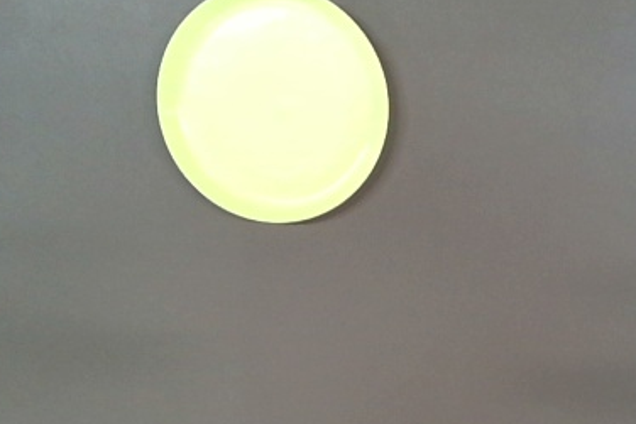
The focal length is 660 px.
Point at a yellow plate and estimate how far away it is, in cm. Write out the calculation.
Position in the image: (269, 90)
Opposite edges: (158, 103), (388, 103)
Apparent size = 388 − 158 = 230 px
True size ≈ 18.5 cm
Depth = focal length × true size / apparent size = 660 × 18.5 / 230 = 53.1 cm
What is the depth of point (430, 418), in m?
0.61
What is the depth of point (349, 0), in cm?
51.2
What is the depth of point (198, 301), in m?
0.58
